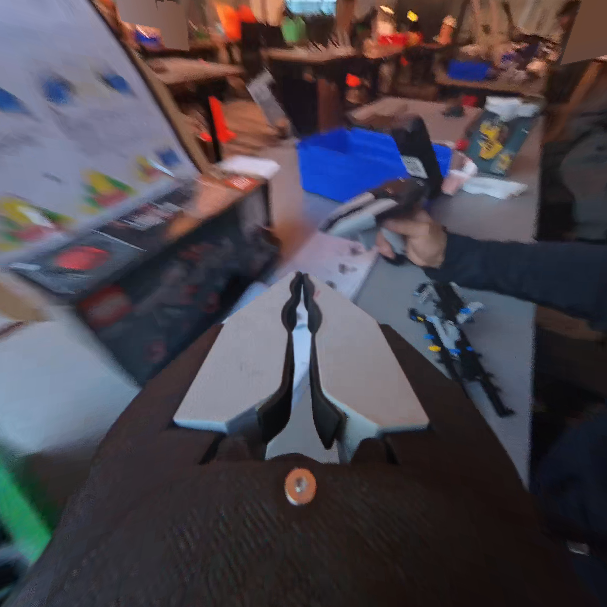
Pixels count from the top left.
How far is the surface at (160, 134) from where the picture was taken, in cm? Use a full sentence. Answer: The depth at the surface at (160, 134) is 38.7 cm.
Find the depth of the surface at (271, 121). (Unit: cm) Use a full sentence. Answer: The camera sees the surface at (271, 121) at a depth of 302.9 cm.
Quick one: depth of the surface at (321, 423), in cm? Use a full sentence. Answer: The distance between the camera and the surface at (321, 423) comes out to 7.8 cm.
